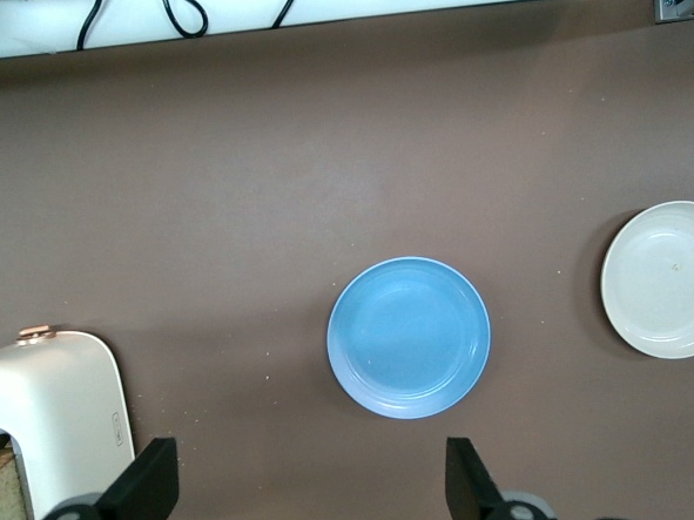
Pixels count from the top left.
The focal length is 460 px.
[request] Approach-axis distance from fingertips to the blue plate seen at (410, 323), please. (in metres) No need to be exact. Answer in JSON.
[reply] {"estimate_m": 0.40}
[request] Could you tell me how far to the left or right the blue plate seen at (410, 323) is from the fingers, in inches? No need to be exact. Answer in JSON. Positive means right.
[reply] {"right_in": 4}
